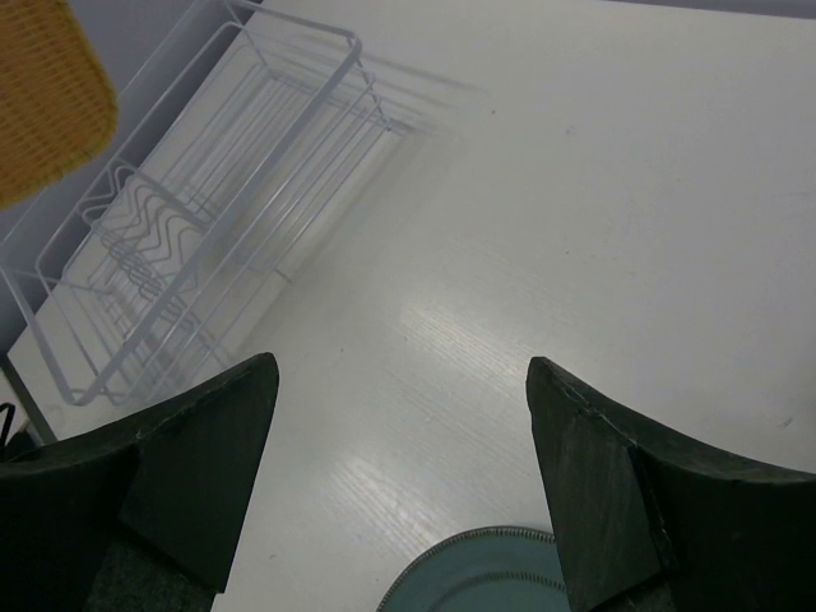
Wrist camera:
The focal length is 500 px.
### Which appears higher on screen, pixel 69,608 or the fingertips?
the fingertips

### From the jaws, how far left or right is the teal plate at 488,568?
5.2 cm right

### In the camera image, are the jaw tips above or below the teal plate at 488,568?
above

